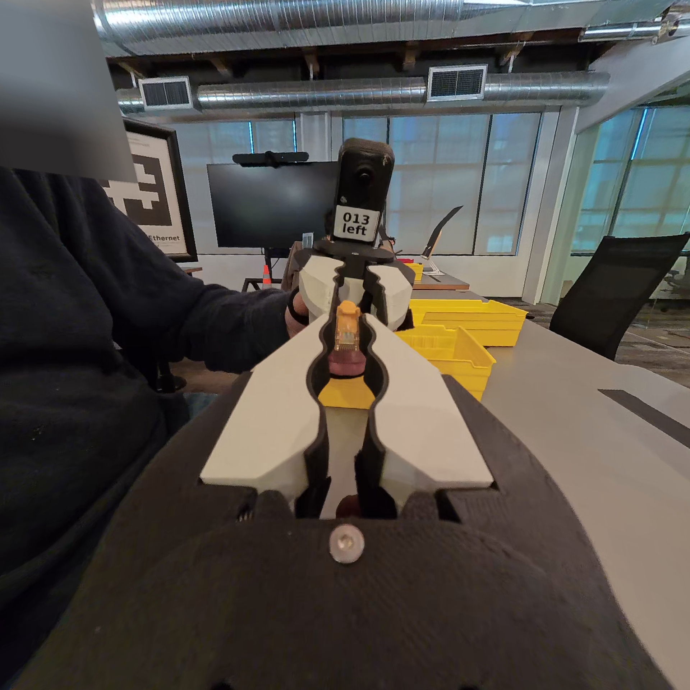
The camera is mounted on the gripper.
The depth at point (565, 160) is 4.1 m.
Point (215, 38) has a depth from the camera of 2.6 m.
Of point (28, 315) and point (333, 454), the shallower in depth is point (28, 315).
